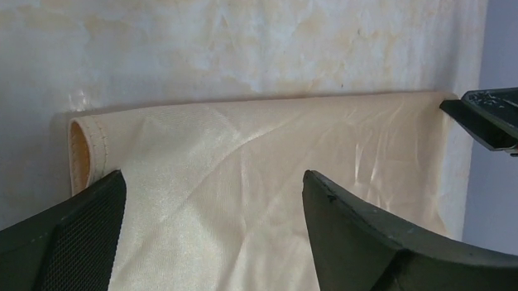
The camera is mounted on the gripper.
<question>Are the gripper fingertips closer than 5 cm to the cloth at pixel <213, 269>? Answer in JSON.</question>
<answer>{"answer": false}</answer>
